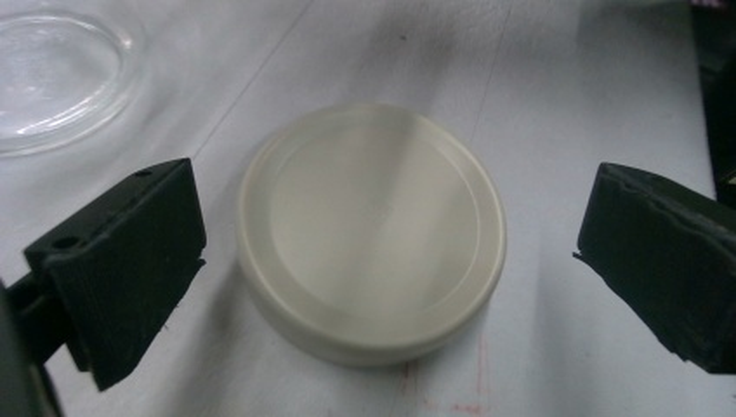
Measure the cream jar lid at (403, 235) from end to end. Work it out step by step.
Actual span ≈ 7.8 cm
Edge pixels: (238, 235), (504, 235)
Apparent span = 504 − 238 = 266 px
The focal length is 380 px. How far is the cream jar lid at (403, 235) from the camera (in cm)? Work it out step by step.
Depth = focal length × actual span ÷ apparent span = 380 × 7.8 ÷ 266 = 11.1 cm
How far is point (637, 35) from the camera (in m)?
0.213
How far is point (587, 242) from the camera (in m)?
0.085
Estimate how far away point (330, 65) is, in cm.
16.4
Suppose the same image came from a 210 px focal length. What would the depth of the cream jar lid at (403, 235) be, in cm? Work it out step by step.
Depth = focal length × actual span ÷ apparent span = 210 × 7.8 ÷ 266 = 6.2 cm
